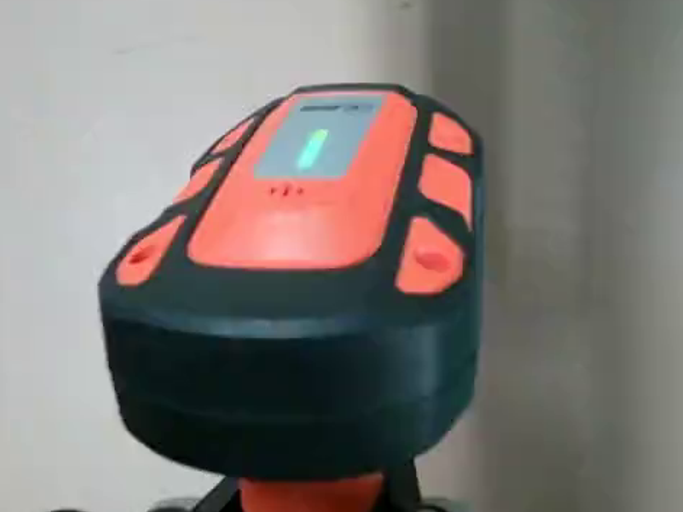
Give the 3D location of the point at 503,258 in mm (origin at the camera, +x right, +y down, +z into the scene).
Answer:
(122, 2, 420)

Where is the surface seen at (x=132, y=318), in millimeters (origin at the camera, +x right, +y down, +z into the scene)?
(-28, 8, 75)

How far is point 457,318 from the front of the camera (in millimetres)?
75

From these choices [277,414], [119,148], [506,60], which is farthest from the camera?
[119,148]

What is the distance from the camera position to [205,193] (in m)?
0.100

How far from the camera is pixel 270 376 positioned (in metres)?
0.071

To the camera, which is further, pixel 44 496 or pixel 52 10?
pixel 44 496

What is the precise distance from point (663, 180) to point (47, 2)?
439mm

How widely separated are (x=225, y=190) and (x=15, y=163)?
0.382 metres

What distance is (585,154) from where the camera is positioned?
1.302 feet

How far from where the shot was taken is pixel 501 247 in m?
0.418

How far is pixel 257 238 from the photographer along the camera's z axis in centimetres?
8.5

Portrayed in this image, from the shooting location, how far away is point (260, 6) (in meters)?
0.377

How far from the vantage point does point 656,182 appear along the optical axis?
0.401 meters

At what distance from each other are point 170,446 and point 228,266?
27mm

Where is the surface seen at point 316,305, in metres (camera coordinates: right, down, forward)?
(-0.003, 0.006, 0.072)

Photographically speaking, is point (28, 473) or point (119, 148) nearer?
point (119, 148)

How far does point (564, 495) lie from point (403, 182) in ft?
1.578

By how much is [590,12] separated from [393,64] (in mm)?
133

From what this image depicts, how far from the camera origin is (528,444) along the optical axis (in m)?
0.465

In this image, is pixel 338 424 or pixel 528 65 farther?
pixel 528 65

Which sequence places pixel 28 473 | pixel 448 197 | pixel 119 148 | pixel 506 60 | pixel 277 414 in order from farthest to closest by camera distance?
pixel 28 473
pixel 119 148
pixel 506 60
pixel 448 197
pixel 277 414

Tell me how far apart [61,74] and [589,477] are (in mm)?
522
